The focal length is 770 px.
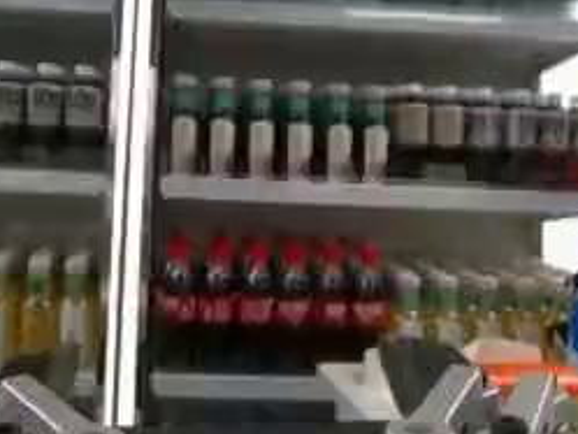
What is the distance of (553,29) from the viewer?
1568 mm

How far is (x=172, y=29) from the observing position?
59.69 inches

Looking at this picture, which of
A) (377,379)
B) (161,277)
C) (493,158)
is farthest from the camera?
(493,158)

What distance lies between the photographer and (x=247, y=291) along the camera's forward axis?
4.675 ft

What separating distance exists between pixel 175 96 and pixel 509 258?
35.02 inches

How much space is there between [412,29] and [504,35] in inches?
7.51

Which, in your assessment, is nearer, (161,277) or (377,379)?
(377,379)

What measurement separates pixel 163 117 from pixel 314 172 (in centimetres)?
32.0

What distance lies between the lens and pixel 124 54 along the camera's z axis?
4.119 ft

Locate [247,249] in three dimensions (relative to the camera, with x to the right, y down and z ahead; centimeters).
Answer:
(-8.3, 6.0, 146.4)

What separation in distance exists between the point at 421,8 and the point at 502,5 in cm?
17.6

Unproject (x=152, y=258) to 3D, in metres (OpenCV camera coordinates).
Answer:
(-0.234, 0.070, 1.290)

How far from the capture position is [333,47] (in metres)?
1.65

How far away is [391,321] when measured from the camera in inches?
57.70

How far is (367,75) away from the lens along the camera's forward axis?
1.76m

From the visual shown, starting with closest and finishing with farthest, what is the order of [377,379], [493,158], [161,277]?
1. [377,379]
2. [161,277]
3. [493,158]

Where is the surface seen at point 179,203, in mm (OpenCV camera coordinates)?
(-241, -31, 1662)

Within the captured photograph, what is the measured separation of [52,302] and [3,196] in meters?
0.40

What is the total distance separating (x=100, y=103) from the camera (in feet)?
4.64

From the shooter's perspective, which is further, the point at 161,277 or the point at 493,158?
the point at 493,158

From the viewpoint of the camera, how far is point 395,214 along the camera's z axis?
1.78 metres

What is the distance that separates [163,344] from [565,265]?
986mm
